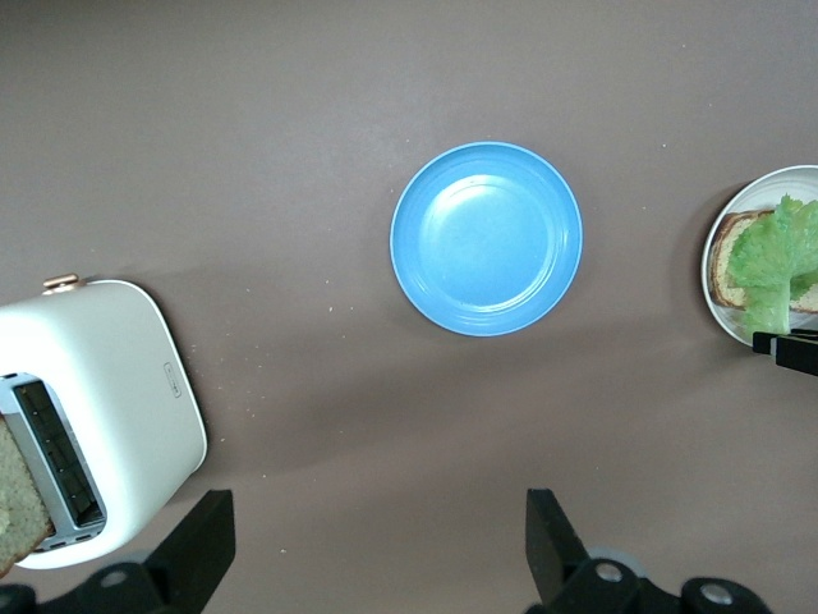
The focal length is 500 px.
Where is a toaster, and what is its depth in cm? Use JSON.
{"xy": [100, 409], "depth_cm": 39.6}
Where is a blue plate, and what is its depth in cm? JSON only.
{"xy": [487, 223], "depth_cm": 51.9}
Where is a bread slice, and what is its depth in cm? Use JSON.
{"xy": [23, 517], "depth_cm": 38.8}
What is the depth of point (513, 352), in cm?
55.4
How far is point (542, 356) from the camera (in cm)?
55.6
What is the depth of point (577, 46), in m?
0.496
